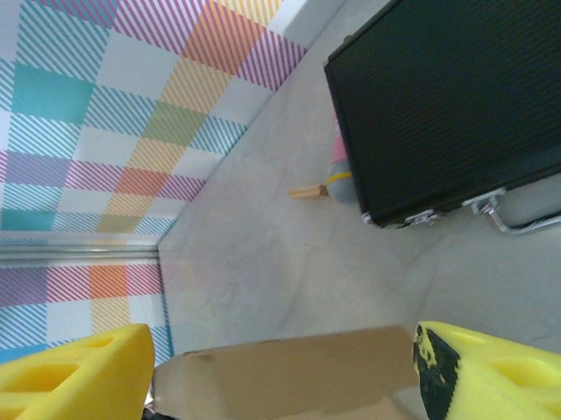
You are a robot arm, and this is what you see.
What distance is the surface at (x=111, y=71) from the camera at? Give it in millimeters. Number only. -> 464
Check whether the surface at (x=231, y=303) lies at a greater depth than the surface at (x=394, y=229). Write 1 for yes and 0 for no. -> 1
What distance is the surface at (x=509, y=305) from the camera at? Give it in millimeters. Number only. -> 291
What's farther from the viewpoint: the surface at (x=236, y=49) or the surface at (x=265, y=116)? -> surface at (x=265, y=116)
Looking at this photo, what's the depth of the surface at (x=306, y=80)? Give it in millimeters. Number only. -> 510
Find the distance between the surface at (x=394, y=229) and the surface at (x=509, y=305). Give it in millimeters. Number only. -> 128
